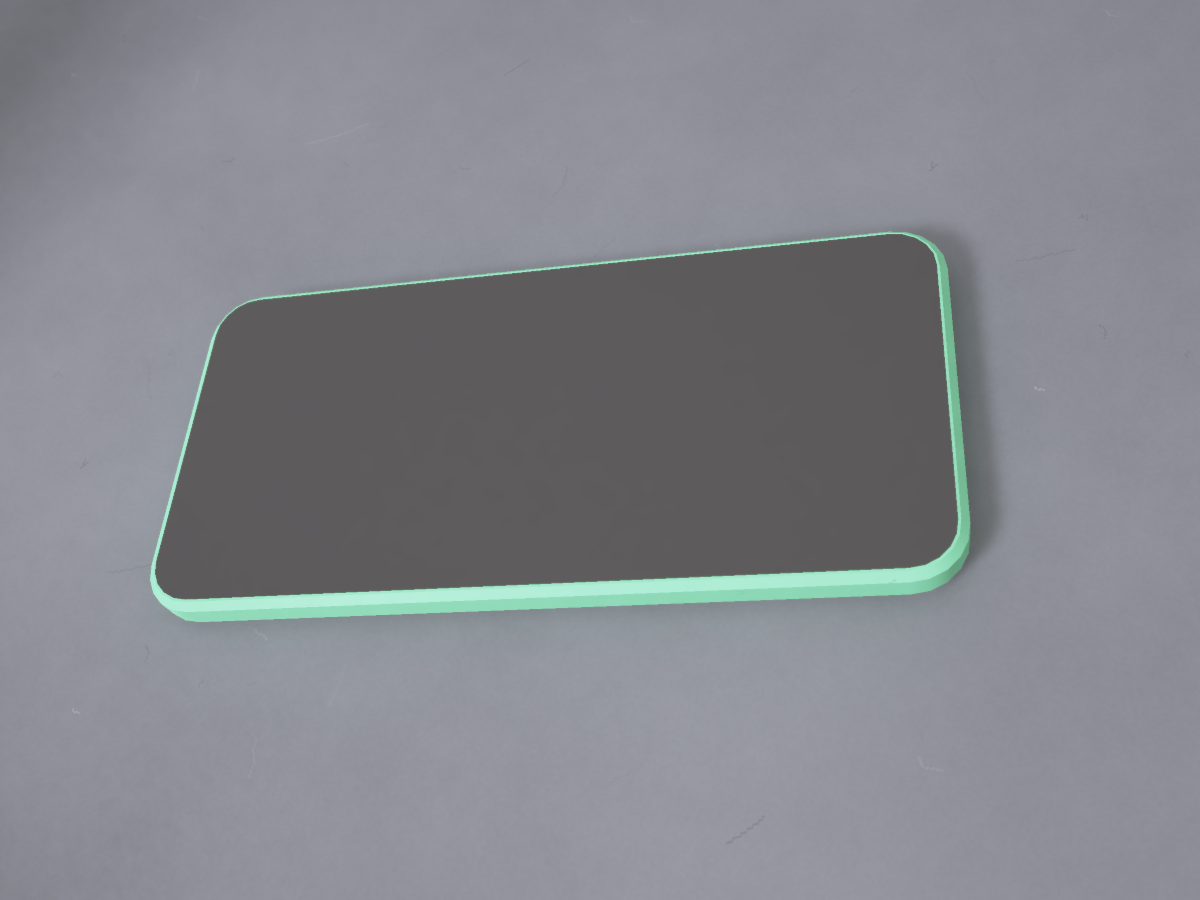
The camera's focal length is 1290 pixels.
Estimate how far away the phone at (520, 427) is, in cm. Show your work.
Physical size ≈ 15.9 cm
Endpoints: (185, 441), (959, 410)
Size in the image = √((959 - 185)² + (441 - 410)²) = 775 px
Distance from the camera = focal length × physical size / size in the image = 1290 × 15.9 / 775 = 26.5 cm
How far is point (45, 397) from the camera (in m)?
0.305
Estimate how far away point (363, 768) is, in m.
0.237
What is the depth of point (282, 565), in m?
0.254
